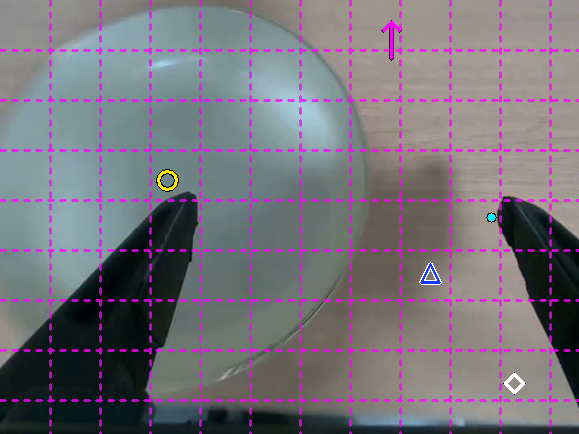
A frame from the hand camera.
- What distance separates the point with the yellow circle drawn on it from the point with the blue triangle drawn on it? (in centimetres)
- 10.5 centimeters
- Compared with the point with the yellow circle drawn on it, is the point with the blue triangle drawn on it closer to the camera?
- Yep
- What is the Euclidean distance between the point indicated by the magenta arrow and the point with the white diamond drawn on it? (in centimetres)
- 14.7 centimeters
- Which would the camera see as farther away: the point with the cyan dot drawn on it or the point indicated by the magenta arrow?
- The point indicated by the magenta arrow
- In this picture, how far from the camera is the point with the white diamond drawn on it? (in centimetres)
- 12.5 centimeters
